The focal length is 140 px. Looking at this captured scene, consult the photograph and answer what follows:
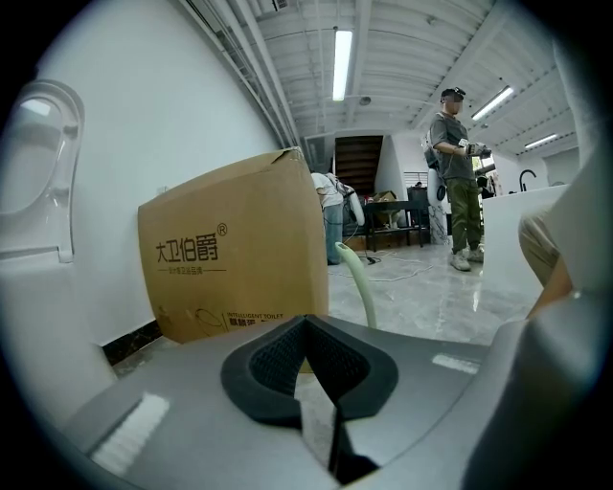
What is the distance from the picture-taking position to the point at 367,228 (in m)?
2.52

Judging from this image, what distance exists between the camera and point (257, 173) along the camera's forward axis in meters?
0.33

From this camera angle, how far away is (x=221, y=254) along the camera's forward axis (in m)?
0.36

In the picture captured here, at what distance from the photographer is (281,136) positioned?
2.47 m

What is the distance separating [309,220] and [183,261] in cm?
41.8

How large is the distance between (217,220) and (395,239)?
2903 mm

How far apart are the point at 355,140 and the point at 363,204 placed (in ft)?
5.76

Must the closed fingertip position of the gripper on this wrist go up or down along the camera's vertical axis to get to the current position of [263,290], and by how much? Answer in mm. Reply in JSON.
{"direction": "down", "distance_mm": 64}

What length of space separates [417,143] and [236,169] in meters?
4.50

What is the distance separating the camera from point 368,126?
2423mm

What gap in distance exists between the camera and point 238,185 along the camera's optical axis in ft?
1.10

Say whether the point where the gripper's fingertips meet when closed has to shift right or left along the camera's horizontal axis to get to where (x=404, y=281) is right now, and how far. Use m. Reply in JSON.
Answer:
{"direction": "right", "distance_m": 0.739}

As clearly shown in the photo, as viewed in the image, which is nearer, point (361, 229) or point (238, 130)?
point (238, 130)

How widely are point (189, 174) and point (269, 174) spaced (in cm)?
85.0

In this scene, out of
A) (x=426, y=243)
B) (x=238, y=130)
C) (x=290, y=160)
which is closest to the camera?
(x=290, y=160)

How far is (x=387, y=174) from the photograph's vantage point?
311.2cm

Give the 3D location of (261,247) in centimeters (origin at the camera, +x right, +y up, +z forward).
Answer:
(-10.8, -0.6, 34.4)

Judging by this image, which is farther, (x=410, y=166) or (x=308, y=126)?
(x=410, y=166)

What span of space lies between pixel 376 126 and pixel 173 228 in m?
3.73

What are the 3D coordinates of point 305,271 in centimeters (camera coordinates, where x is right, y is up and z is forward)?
(-0.2, -6.3, 34.1)

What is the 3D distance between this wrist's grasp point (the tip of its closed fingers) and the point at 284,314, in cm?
28.6

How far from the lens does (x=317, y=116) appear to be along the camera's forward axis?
231.2 cm

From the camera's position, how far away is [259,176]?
330mm

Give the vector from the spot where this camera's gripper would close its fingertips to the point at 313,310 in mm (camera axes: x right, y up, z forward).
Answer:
(12, -115, 240)

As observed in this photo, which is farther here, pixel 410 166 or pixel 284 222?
pixel 410 166

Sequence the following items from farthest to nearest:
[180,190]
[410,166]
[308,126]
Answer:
[410,166] > [308,126] > [180,190]

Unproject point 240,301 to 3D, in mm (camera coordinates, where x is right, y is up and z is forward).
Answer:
(-180, -158, 366)
